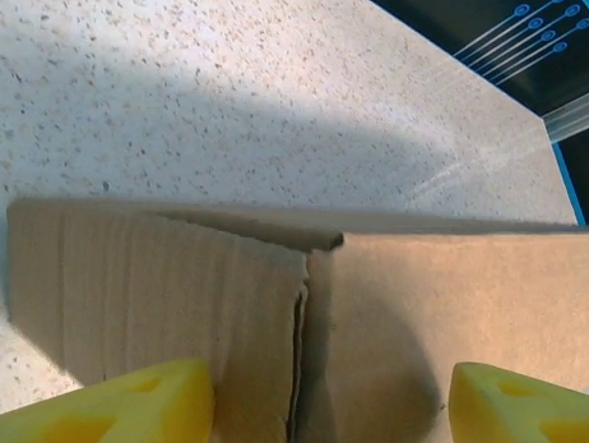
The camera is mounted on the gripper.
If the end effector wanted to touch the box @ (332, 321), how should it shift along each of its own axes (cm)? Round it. right by 0cm / up by 2cm / back by 0cm
